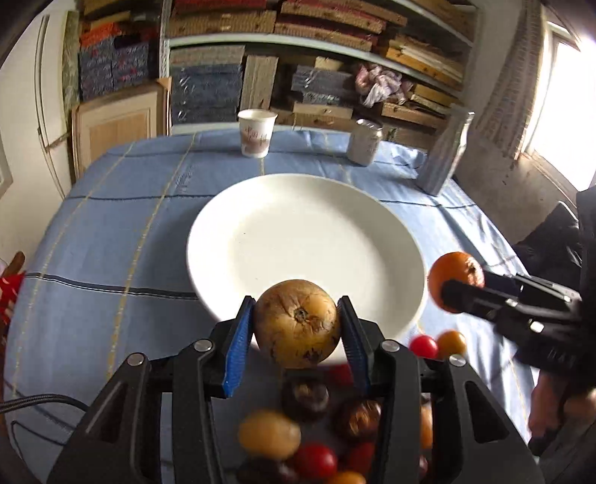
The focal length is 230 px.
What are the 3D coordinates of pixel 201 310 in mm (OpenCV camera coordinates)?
(-91, 64, 198)

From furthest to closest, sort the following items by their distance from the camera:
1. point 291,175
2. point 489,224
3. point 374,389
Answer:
point 489,224, point 291,175, point 374,389

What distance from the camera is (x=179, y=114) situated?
1.005 metres

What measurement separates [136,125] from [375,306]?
4.219 ft

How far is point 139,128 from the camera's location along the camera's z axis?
0.869 metres

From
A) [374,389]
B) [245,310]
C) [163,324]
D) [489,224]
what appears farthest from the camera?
[489,224]

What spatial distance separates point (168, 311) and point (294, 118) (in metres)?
1.228

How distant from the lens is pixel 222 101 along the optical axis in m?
1.029

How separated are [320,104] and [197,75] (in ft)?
2.265

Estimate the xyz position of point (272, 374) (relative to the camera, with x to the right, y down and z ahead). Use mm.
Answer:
(-21, 110, 169)

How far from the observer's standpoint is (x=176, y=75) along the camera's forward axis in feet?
2.764

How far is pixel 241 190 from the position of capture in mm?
283

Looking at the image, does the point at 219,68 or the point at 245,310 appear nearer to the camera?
the point at 245,310

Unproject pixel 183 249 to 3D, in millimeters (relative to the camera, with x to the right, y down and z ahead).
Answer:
(-132, 9, 243)

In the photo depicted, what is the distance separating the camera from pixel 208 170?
14.51 inches

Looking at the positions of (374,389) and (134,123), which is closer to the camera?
(374,389)

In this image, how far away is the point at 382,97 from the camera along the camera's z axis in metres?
1.040

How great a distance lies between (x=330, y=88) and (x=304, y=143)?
2.850 ft

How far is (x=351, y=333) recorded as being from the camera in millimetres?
90

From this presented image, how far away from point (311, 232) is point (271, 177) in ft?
0.313

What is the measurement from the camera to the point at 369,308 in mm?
218

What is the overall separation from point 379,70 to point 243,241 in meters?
1.375

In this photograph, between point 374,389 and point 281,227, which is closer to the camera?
point 374,389
